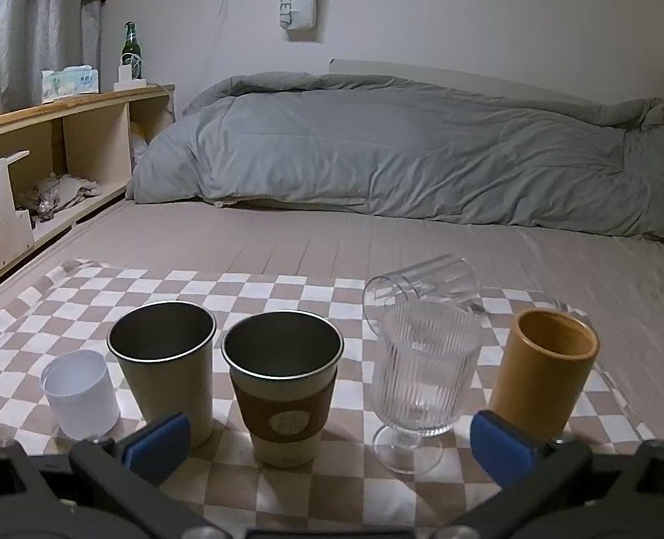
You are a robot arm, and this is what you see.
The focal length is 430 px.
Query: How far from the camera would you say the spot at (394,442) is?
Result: 34.4 centimetres
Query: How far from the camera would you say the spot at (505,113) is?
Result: 127.5 centimetres
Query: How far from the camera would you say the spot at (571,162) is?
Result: 116.4 centimetres
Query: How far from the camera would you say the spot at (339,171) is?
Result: 113.0 centimetres
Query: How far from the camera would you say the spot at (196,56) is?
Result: 137.1 centimetres
